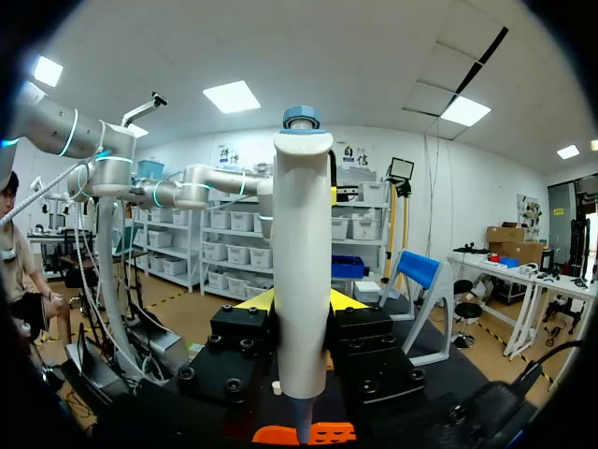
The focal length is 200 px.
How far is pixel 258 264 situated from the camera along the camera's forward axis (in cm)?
230.5

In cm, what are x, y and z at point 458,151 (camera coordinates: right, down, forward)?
(264.4, -114.9, 243.9)

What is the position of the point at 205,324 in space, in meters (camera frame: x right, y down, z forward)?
(-1.018, 1.095, 1.653)

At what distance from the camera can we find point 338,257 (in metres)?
2.57

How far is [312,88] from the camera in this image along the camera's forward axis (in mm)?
1919

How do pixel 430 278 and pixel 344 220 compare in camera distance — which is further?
pixel 344 220

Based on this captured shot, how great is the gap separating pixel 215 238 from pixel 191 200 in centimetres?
244.0

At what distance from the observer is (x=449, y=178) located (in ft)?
8.06

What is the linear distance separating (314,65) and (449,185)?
8.502 feet

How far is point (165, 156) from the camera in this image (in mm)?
3251

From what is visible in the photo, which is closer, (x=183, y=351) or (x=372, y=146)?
(x=183, y=351)

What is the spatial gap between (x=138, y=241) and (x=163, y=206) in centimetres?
324.8

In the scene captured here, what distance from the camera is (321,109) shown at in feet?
7.80

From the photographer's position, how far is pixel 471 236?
234.4 centimetres

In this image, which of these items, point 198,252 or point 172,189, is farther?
point 198,252

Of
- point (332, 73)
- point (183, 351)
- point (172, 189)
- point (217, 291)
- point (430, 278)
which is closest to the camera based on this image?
point (430, 278)

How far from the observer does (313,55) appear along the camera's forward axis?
1.37 meters

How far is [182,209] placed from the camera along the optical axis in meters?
0.71

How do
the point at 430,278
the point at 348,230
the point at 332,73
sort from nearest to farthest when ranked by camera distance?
the point at 430,278
the point at 332,73
the point at 348,230

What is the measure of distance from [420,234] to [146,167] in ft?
15.10

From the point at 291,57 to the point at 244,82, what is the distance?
65.9 cm

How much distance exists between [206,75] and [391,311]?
258.5 centimetres

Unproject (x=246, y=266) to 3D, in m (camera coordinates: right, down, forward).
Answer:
(-0.697, 0.581, 2.301)
